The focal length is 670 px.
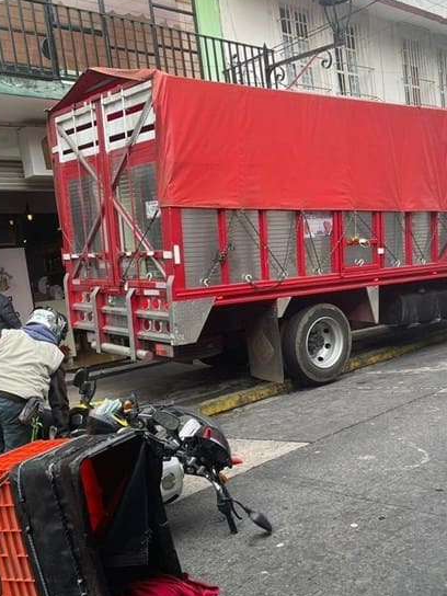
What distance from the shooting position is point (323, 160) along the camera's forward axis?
324 inches

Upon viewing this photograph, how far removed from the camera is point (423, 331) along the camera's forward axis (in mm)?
11867

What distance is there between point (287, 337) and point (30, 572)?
537 centimetres

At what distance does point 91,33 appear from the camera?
11.0m

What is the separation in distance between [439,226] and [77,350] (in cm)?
636

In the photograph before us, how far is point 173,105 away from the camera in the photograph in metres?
6.97

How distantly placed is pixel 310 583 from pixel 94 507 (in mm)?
1195

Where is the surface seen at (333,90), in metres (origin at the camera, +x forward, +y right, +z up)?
(15.25, 2.47, 4.63)

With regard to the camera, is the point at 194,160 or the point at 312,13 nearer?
the point at 194,160

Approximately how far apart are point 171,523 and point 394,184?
6.12 m

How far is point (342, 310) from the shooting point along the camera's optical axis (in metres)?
9.19

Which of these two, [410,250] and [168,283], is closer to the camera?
[168,283]

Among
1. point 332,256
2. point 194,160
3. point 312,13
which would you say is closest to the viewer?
point 194,160

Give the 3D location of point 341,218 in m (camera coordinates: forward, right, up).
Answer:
(8.44, 1.48, 0.99)

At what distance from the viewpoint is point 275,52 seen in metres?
14.0

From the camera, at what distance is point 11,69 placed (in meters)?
9.31

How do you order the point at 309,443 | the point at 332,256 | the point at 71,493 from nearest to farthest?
the point at 71,493 < the point at 309,443 < the point at 332,256

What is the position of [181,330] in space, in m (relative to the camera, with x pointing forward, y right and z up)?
(6.90, -0.43, -0.34)

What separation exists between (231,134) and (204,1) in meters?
6.51

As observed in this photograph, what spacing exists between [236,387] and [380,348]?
2.81m

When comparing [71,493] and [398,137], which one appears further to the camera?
[398,137]

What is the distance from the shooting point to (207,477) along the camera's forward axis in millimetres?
4176

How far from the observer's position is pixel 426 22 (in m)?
16.9
